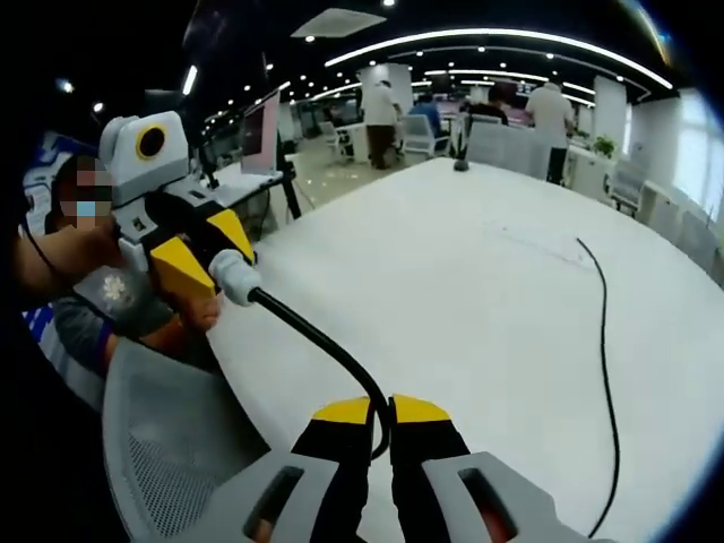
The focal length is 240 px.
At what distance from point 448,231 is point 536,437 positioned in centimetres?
43.5

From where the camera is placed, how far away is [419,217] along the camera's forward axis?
0.567 meters

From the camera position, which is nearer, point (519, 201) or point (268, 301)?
point (268, 301)

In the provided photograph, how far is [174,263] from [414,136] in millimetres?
2945

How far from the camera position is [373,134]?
3.064 m

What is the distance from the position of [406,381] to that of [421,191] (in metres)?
0.607

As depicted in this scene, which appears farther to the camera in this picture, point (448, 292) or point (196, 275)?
point (448, 292)

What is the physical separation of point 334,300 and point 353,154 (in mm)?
4144

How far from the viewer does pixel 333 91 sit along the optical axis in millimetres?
4386

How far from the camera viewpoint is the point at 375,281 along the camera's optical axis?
1.342ft

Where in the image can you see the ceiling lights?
(487, 32)

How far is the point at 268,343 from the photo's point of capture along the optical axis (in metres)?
0.332

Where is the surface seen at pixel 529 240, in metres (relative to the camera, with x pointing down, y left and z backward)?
(-0.092, -0.351, -0.447)

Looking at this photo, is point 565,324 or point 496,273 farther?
point 496,273

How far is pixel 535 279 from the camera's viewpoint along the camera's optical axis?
0.354 m

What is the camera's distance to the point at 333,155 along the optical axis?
4.053 meters

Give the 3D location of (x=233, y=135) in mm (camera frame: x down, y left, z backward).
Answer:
(-3332, 3173, -4012)

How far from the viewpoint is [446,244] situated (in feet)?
1.529
